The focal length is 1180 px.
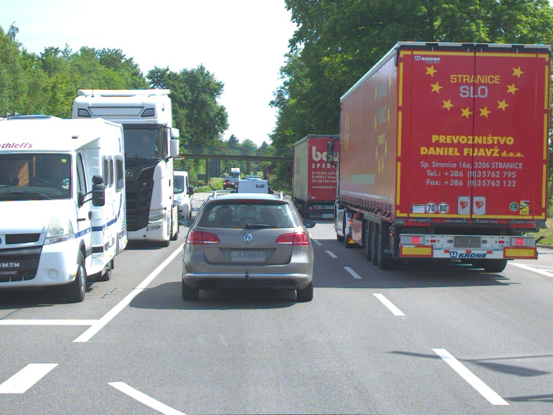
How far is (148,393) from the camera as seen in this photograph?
904 centimetres

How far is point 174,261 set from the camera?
987 inches

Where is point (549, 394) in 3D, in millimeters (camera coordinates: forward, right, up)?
(9174, 2113, -1435)

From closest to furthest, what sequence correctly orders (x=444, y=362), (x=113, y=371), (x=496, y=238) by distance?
(x=113, y=371), (x=444, y=362), (x=496, y=238)

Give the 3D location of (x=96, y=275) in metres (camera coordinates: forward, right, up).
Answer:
(16.21, -2.46, -0.93)

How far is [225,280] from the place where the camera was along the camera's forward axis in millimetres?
14592

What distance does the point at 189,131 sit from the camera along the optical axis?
29.1 meters

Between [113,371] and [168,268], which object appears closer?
[113,371]

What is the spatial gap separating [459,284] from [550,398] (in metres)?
10.9

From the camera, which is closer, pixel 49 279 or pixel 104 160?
pixel 49 279

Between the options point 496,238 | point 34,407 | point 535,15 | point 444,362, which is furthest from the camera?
point 535,15

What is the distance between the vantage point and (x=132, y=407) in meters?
8.44

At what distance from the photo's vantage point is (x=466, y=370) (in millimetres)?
10306

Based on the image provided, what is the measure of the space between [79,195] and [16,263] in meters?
1.31

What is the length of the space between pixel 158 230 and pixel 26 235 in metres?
13.6

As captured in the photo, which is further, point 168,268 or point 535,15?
point 535,15

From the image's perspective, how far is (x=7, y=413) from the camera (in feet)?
26.7

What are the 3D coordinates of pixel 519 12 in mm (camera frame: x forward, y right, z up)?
(60221, 12370, 9840)

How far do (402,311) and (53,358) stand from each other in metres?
5.79

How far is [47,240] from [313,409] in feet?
24.6

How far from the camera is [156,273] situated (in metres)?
21.9

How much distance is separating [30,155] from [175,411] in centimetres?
855

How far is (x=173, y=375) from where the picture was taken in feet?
32.8
